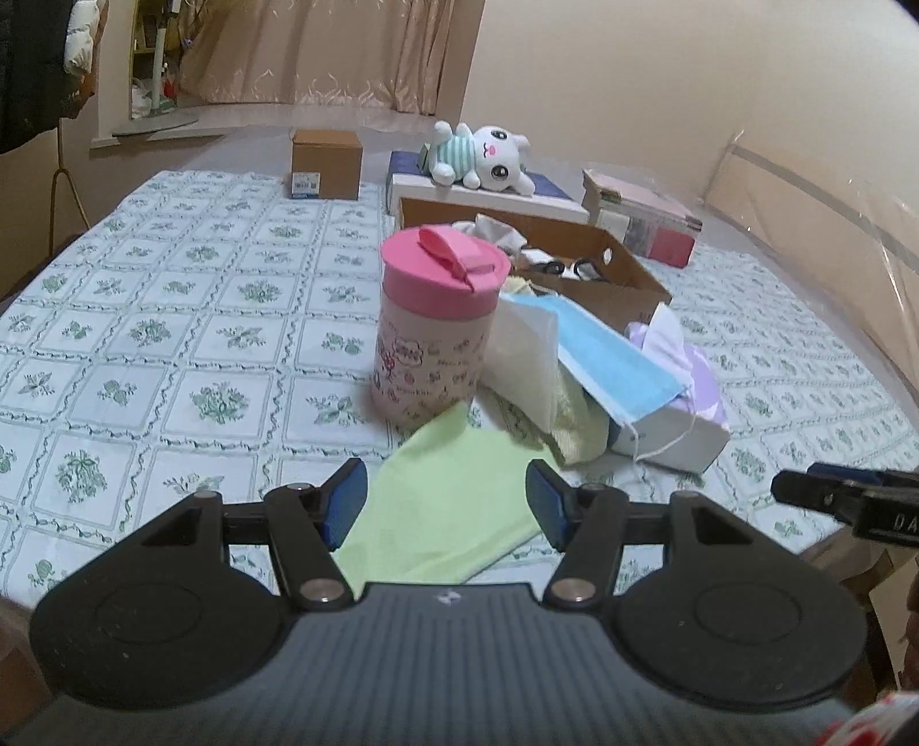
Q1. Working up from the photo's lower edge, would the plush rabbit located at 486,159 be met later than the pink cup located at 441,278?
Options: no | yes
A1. yes

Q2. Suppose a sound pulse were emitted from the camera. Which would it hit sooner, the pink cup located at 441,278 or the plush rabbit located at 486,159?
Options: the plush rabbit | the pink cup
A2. the pink cup

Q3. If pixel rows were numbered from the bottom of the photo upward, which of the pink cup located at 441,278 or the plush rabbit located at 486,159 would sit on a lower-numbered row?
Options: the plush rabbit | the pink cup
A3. the pink cup

